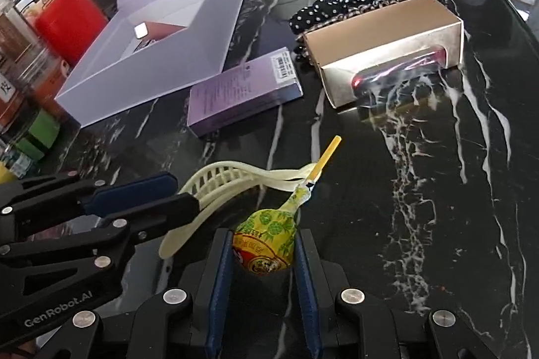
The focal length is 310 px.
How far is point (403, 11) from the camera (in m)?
0.17
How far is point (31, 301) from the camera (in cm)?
7.9
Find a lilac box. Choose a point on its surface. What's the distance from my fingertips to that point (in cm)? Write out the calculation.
Where the fingertips would meet: pixel (266, 241), depth ≈ 12.9 cm
Lilac box: pixel (265, 82), depth ≈ 21.6 cm
Forward = object depth - fingertip depth = 21.6 - 12.9 = 8.7 cm
Right of the fingertips ≈ 0.0 cm
Down from the fingertips ≈ -9.1 cm
Distance = √(forward² + right² + down²) = √(8.7² + 0.0² + (-9.1)²) = 12.6 cm
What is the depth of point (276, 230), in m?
0.12
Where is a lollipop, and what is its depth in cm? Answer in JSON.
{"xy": [263, 243], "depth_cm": 11.2}
